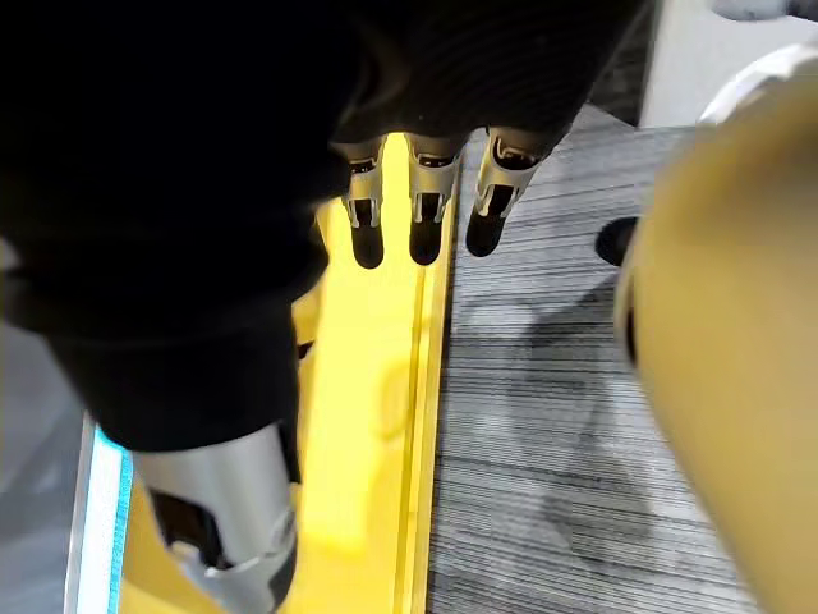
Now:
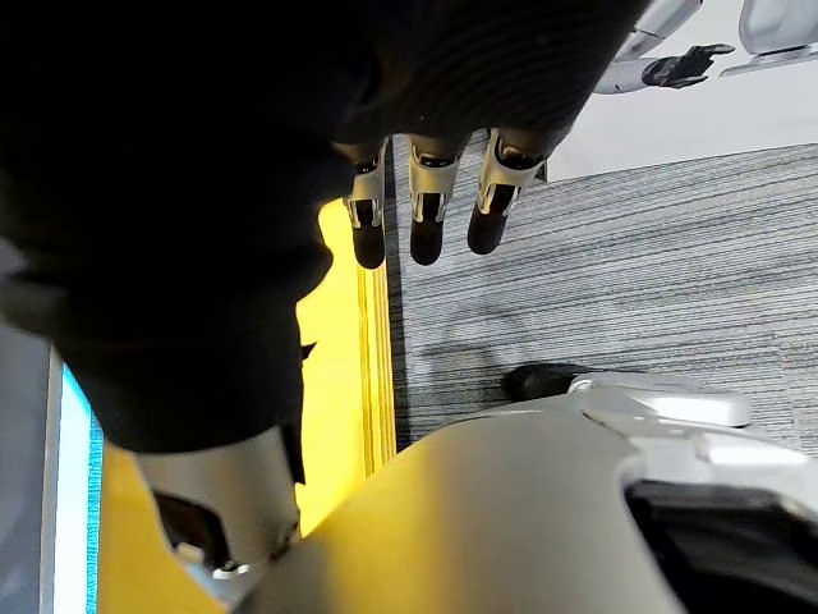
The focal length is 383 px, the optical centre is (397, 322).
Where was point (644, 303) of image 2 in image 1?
hidden
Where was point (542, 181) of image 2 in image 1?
[629, 132]
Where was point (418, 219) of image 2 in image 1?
on the gripper
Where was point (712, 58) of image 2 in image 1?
out of view
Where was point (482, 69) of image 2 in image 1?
on the gripper
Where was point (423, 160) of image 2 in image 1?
on the gripper
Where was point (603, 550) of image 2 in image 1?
out of view
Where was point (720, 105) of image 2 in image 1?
out of view
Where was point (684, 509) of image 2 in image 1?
out of view
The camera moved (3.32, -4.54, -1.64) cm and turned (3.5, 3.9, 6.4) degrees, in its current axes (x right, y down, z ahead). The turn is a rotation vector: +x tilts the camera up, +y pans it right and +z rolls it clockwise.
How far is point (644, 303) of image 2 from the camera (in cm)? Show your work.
Same point in image 1: hidden, so can't triangulate
Estimated depth ≈ 50.1 cm
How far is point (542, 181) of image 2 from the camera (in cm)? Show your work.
Same point in image 1: (629, 132)
Lens distortion: small
Corrected for the turn = (629, 132) rotated by (-3.5, -3.9, -6.4) degrees = (569, 145)
Disparity in y = 145 − 181 = -36 px
Pixels from centre = 145 − 322 = -177 px
Depth = (focal length × move down − pixels from centre × move ahead) / disparity = (383 × (-4.54) − (-177) × (-1.64)) / (-36) = (-1738.82 − 290.28) / (-36) = -2029.1 / (-36) = 56.4 cm
